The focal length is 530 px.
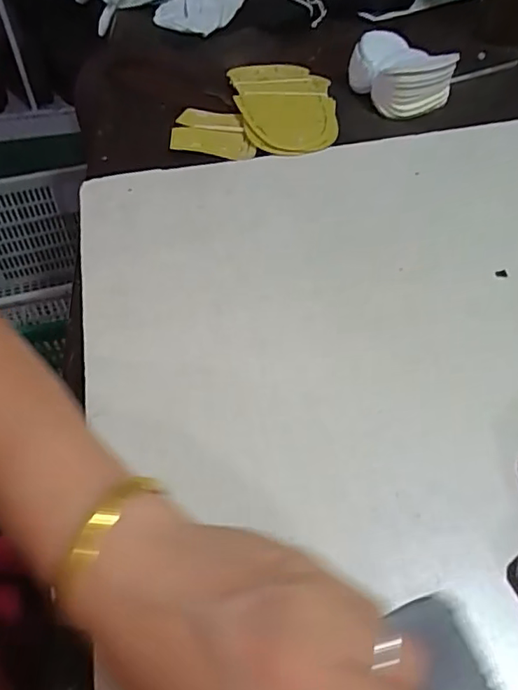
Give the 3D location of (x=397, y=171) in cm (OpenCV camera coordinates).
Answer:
(12.8, -16.1, 48.9)

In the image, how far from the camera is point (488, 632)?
24.3cm

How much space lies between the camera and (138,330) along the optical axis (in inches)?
14.30

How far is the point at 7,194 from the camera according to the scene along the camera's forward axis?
50.75 inches

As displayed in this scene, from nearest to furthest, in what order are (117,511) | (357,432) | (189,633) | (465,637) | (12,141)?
(189,633)
(117,511)
(465,637)
(357,432)
(12,141)

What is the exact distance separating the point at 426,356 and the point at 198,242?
0.20 m

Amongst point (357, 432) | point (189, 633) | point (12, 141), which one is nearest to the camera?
point (189, 633)

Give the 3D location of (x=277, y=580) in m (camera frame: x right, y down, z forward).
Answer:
(0.007, 0.085, 0.191)

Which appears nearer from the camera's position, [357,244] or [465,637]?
[465,637]

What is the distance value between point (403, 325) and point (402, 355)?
0.094ft

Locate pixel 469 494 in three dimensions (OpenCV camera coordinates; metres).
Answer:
(0.114, 0.081, 0.287)

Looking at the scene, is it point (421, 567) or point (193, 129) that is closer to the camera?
point (421, 567)

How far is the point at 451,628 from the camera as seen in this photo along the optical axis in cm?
24.2

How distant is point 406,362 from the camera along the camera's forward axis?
1.130ft

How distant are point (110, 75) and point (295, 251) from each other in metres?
0.39

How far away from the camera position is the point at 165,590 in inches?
7.31

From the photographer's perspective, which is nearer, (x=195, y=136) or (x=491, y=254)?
(x=491, y=254)

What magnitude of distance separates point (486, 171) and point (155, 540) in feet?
1.46

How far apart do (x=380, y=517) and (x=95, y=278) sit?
26.1 cm

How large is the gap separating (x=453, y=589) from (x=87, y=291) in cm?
29.9

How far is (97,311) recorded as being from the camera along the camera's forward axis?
1.223 ft

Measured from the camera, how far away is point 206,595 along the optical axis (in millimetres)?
184

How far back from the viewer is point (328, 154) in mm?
513
